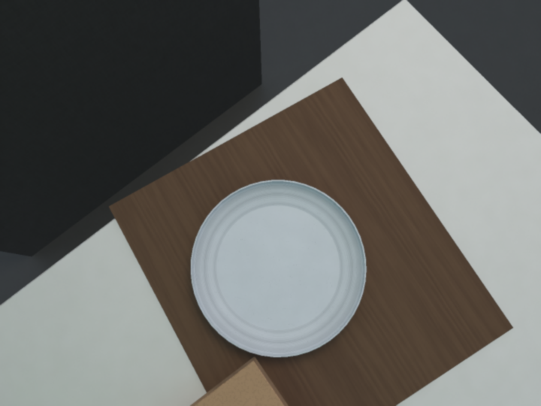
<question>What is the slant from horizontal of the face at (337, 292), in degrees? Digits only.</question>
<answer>14</answer>
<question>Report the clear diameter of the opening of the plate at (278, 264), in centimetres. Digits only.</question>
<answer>19.6</answer>
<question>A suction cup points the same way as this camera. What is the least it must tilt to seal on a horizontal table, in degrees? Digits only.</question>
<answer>12</answer>
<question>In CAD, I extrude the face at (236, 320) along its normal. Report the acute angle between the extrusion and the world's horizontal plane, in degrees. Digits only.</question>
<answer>74</answer>
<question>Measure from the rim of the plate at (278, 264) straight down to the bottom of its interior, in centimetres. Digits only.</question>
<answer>1.5</answer>
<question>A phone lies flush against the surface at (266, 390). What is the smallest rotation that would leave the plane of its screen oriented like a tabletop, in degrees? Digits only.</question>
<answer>0</answer>
